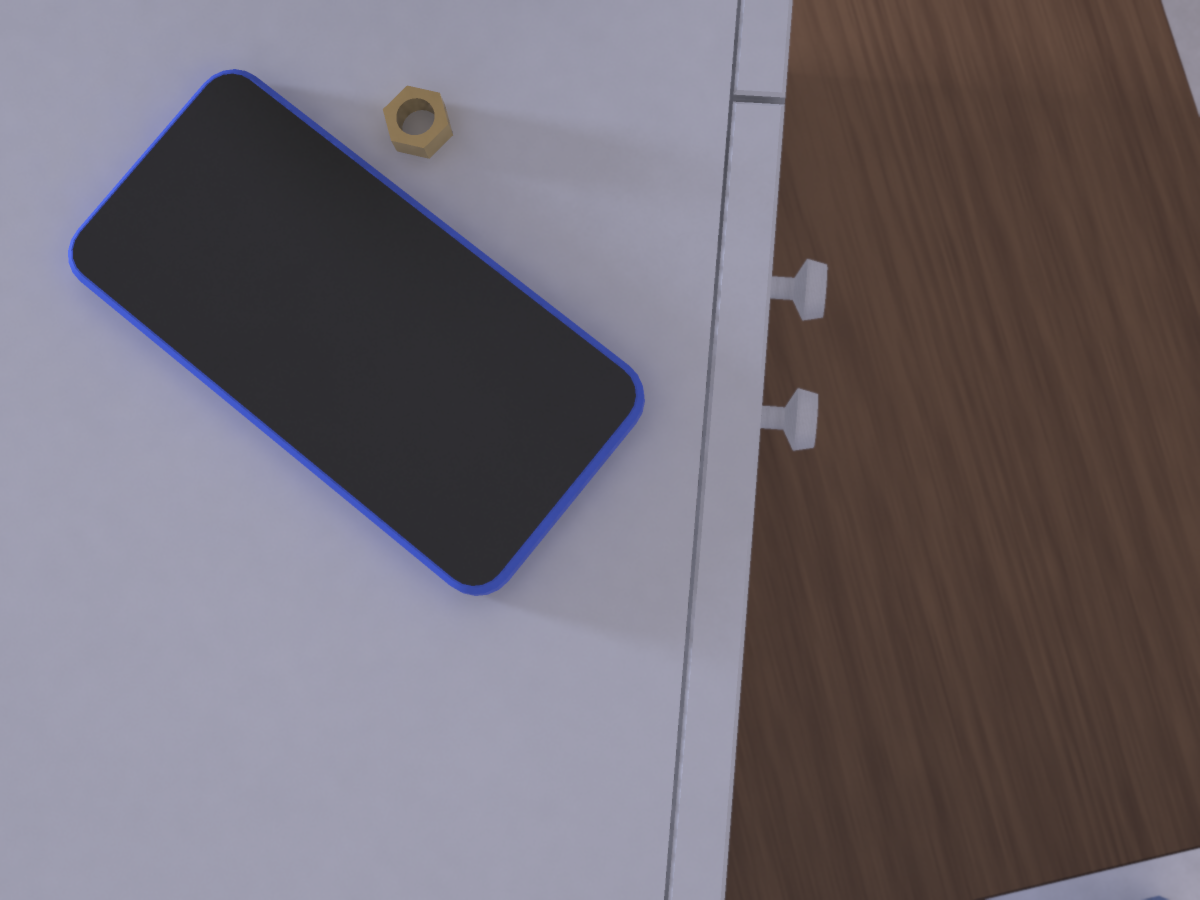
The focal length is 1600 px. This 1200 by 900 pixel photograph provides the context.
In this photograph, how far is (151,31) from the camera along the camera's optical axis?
44.7 centimetres

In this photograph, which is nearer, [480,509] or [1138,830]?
[480,509]

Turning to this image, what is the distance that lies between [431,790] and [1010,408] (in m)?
0.678

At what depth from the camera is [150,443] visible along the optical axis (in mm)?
427

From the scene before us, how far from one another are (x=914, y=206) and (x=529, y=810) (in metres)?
0.709

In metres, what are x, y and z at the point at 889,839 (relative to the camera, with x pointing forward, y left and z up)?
(0.964, -0.175, -0.235)

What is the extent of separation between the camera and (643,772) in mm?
403

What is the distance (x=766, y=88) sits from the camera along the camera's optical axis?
1.415ft

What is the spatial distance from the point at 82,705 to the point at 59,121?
0.529 feet

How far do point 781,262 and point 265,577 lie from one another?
2.174 ft

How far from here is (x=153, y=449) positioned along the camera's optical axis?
1.399 feet

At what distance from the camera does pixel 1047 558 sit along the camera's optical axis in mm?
985

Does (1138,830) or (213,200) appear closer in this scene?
(213,200)

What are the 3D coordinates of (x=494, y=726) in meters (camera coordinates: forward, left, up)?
(0.408, 0.027, -0.071)

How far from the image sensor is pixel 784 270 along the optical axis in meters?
1.028

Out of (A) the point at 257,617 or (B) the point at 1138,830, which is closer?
(A) the point at 257,617

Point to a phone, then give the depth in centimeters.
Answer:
(358, 331), 41.9 centimeters

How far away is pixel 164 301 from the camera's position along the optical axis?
1.393ft
